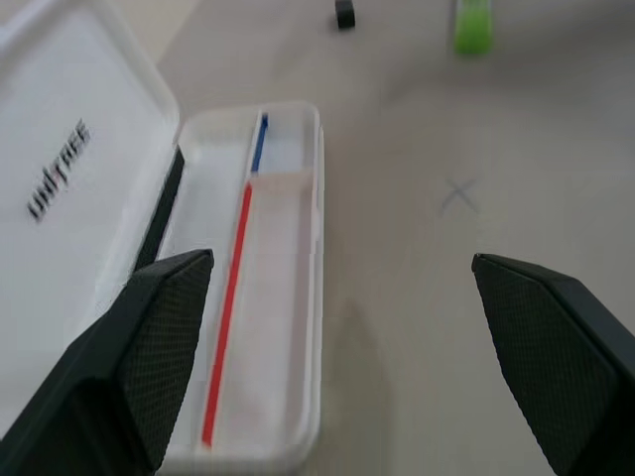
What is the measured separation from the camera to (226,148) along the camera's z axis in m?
0.23

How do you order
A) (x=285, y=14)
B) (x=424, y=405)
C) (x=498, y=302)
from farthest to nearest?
(x=285, y=14) → (x=424, y=405) → (x=498, y=302)

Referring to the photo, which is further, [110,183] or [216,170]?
[216,170]

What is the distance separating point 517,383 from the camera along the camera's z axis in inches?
3.21

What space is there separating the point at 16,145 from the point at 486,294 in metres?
0.15

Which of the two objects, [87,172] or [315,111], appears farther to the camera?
[315,111]

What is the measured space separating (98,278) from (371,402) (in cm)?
11.8

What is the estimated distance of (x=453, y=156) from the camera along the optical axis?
196mm

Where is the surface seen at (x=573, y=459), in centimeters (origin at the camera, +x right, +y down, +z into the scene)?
(4.4, 3.7, 6.5)

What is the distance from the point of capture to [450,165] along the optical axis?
19.3cm

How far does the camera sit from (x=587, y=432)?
0.06 metres

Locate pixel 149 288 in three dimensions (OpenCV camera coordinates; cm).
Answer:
(-3.1, 0.8, 7.1)

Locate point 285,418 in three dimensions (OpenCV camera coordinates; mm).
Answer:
(-10, 59, 128)

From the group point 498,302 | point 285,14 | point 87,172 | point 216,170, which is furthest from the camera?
point 285,14

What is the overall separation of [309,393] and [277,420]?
0.01 metres

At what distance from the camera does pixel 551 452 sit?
70 mm

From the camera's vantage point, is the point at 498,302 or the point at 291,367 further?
the point at 291,367

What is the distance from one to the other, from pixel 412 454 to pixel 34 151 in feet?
0.53

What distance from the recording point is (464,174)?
0.618 ft

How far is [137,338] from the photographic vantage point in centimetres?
6.2

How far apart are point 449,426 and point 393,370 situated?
25mm

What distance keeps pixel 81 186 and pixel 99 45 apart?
67 mm

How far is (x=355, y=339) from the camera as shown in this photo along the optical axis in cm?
14.5
